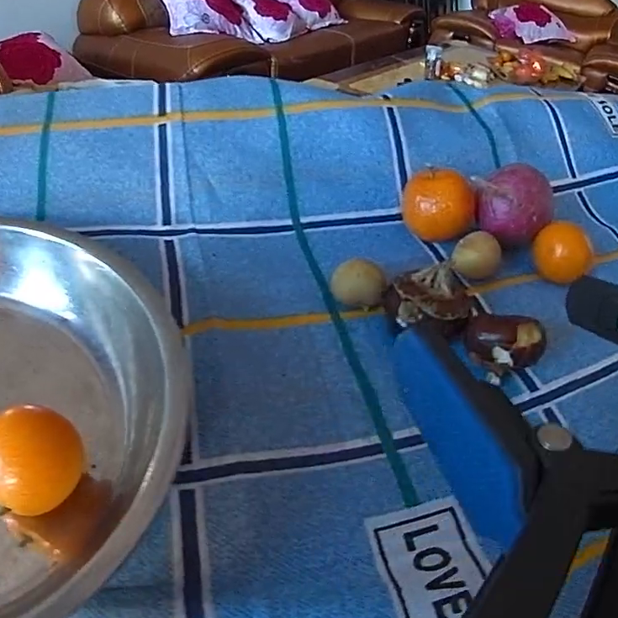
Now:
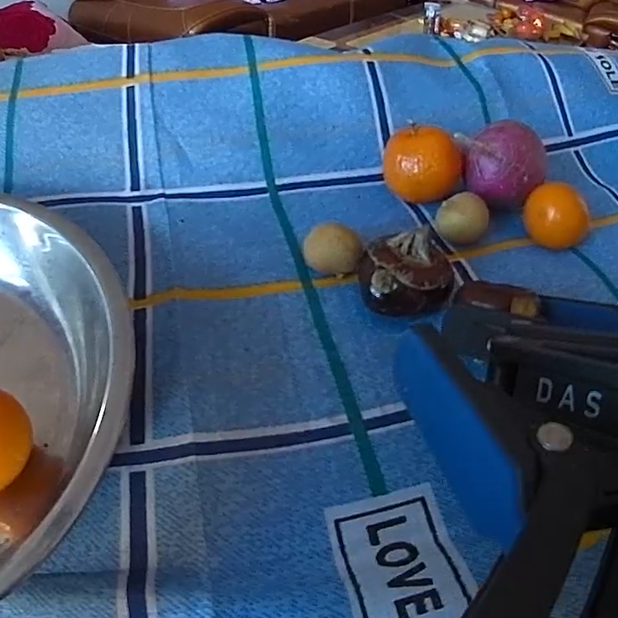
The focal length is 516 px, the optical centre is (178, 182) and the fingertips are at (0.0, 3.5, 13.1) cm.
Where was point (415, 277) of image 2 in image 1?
[438, 308]
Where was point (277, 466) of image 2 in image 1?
[319, 482]
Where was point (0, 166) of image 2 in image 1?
[33, 196]
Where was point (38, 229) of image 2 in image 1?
[83, 260]
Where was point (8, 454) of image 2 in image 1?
[64, 474]
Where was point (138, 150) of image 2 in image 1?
[169, 185]
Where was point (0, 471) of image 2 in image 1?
[55, 490]
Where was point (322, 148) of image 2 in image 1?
[345, 188]
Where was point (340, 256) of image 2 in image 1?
[367, 290]
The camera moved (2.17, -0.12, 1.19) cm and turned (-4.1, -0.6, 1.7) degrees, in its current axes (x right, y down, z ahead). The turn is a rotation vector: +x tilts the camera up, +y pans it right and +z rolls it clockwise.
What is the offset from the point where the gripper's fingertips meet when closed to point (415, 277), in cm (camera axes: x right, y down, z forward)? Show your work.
Match in image 1: (438, 308)
Lens distortion: too large to triangulate
Depth ≈ 19.3 cm
Right of the camera ≈ 9.7 cm
Down from the camera ≈ 3.9 cm
From the fingertips = (right, down, depth) − fingertips = (9.7, 3.9, 19.3) − (0.0, 3.5, 13.1) = (9.7, 0.4, 6.2) cm
Between the fingers? no
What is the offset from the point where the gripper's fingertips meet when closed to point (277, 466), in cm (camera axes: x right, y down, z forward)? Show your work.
Match in image 1: (319, 482)
Lens distortion: too large to triangulate
Depth ≈ 15.0 cm
Right of the camera ≈ 3.3 cm
Down from the camera ≈ 9.4 cm
From the fingertips = (right, down, depth) − fingertips = (3.3, 9.4, 15.0) − (0.0, 3.5, 13.1) = (3.3, 5.9, 1.9) cm
Between the fingers? no
